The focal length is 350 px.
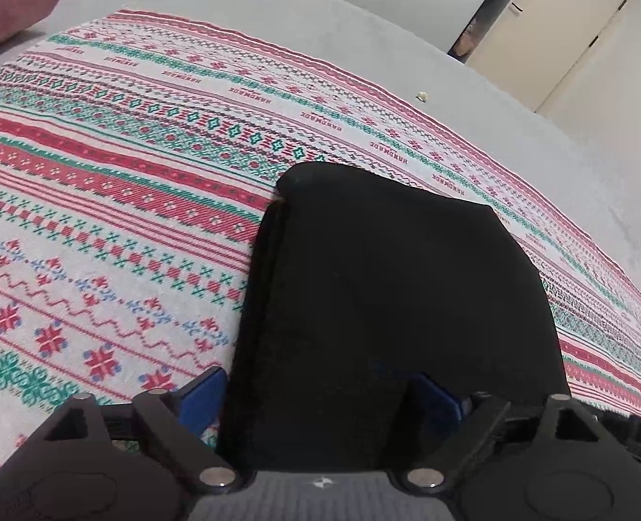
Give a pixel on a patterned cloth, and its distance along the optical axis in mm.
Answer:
(98,207), 164 mm

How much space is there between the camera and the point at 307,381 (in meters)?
0.145

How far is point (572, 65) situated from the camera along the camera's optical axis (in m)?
1.651

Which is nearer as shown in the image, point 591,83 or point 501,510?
point 501,510

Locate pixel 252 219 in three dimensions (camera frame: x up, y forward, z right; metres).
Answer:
(0.024, 0.200, -0.040)

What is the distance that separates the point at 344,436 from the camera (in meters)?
0.135

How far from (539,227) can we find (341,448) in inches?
15.40

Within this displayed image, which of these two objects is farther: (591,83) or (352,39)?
(591,83)

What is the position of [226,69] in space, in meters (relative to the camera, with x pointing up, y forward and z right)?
(0.198, 0.312, -0.096)

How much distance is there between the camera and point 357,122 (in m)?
0.336

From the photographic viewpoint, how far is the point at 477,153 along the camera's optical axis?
436 millimetres

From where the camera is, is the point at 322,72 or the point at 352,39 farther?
the point at 352,39

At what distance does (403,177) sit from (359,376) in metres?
0.200

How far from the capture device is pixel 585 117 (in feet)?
5.263

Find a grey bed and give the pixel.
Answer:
(546, 169)

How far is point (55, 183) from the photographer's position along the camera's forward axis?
16.1cm

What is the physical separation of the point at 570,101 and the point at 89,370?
8.787ft

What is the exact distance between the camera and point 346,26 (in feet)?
2.120

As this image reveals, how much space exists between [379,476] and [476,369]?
14.6 centimetres
